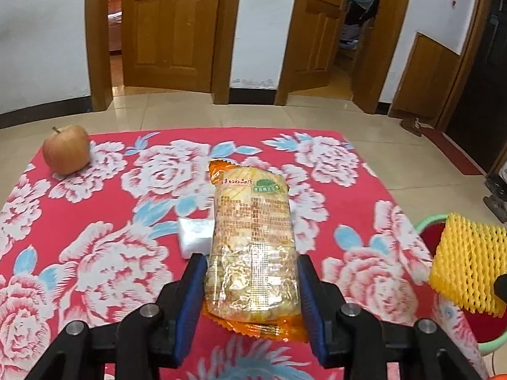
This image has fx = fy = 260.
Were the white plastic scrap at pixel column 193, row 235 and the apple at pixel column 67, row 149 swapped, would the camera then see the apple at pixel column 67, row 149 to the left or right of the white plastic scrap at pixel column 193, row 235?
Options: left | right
right
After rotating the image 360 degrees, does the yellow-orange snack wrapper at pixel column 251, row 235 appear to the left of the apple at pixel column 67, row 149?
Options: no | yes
no
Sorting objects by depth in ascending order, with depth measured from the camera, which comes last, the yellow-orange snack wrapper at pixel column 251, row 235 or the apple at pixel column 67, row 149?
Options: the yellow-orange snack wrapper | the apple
the apple
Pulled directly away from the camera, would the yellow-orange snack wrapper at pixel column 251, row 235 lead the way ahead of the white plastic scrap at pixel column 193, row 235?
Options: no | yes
no
